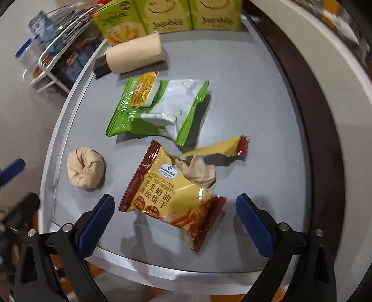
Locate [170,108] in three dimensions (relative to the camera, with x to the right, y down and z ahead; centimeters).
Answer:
(-1.6, -4.4, 14.6)

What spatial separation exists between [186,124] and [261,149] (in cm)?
8.6

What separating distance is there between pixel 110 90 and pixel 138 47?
0.085 metres

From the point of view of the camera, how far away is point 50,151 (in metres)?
0.171

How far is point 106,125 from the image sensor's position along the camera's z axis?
0.186m

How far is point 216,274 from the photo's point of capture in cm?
10.9

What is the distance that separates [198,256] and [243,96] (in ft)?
0.629

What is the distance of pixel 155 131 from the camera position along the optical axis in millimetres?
160

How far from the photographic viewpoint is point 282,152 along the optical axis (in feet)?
0.469

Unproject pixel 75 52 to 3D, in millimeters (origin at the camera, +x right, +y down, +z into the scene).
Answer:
(-510, -480, 439)

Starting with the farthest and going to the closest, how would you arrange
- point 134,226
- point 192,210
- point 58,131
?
point 58,131, point 134,226, point 192,210

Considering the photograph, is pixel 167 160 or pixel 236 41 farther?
pixel 236 41

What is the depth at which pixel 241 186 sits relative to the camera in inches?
5.48

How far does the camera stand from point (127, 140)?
0.173 m

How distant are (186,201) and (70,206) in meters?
0.175

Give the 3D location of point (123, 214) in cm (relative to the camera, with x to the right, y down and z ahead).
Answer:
(-6.8, 7.1, 14.4)

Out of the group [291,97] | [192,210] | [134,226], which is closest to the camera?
[192,210]

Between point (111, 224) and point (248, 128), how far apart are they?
0.627ft

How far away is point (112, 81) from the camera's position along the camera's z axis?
0.218 metres

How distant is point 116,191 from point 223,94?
176 millimetres

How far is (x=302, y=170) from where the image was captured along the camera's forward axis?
0.132m

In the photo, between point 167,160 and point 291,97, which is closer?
point 167,160

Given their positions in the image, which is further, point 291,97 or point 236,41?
point 236,41
